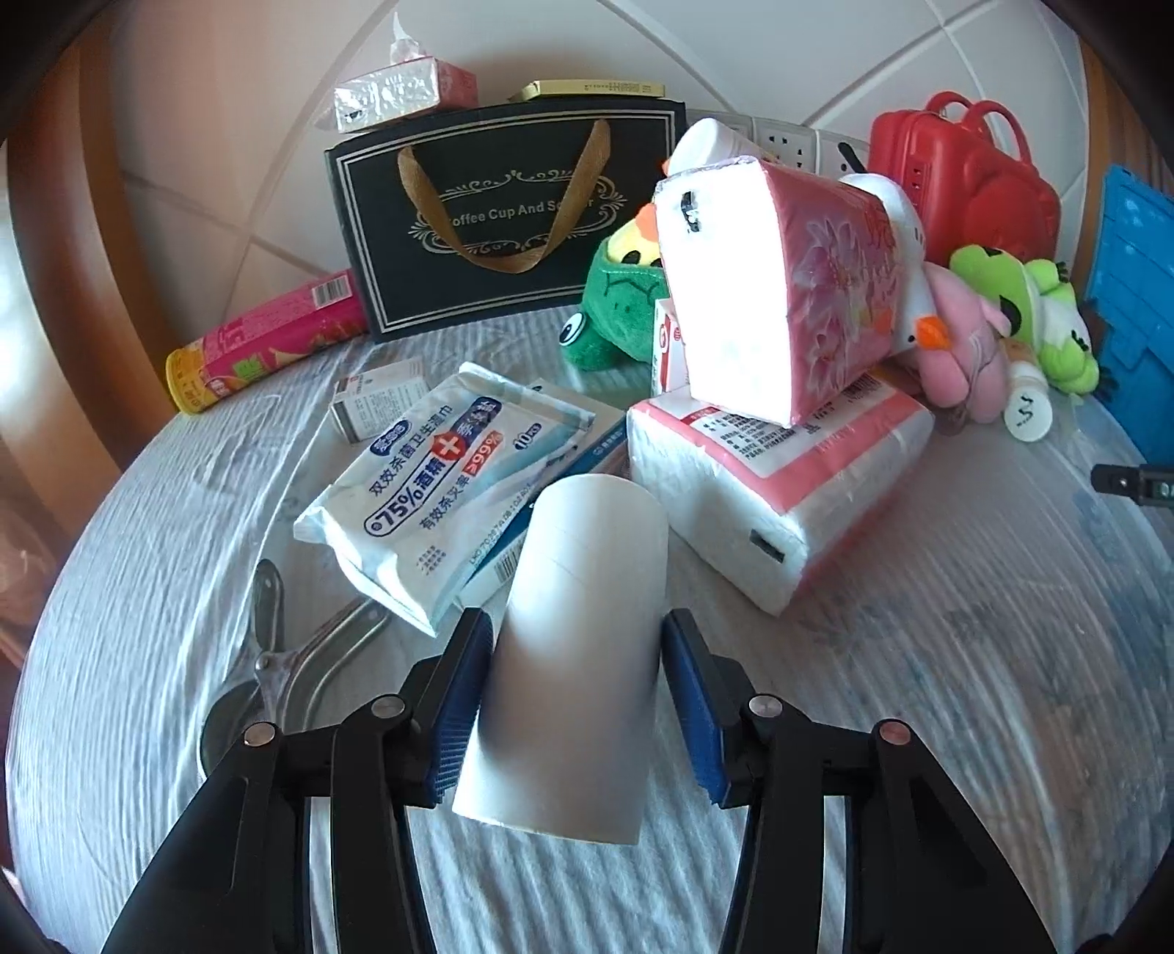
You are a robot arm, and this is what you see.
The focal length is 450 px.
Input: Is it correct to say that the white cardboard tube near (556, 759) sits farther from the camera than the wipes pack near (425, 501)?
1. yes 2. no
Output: 2
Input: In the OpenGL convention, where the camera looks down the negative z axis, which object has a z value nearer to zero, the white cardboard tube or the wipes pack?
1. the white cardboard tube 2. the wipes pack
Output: 1
